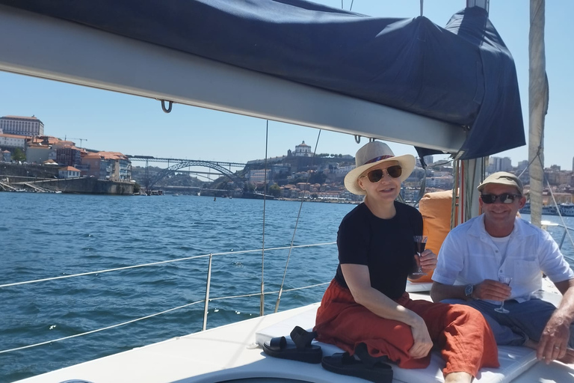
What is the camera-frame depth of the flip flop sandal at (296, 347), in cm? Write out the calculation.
Edge pixels: (263, 343), (322, 353)
Physical span across the view ≈ 20.6 cm
Span in the image = √((322 - 263)² + (353 - 343)²) = 60 px
Focal length ≈ 470 px
Distance = focal length · physical span / span in the image = 470 · 20.6 / 60 = 161.4 cm
